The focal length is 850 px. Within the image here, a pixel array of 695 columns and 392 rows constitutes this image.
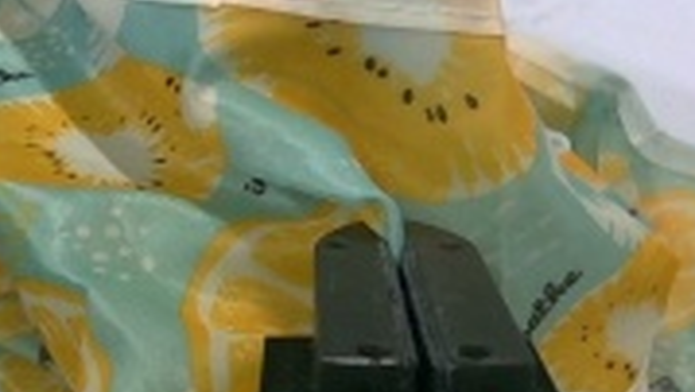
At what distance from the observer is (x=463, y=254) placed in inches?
3.93

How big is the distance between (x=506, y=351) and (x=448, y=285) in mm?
15

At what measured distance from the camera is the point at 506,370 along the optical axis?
77 mm

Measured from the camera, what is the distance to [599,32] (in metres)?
0.387

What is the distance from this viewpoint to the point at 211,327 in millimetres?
116

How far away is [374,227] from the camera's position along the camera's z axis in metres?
0.115

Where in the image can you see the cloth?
(347, 137)

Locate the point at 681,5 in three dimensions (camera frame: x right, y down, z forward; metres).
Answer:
(0.153, -0.087, 0.397)

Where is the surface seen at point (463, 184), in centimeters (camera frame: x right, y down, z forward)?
(1.6, -0.2, 12.1)

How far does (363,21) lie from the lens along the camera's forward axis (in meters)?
0.110

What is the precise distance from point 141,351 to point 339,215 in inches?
1.30

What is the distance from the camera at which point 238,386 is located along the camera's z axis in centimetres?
11.3

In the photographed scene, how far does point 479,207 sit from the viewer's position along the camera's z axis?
0.123 meters
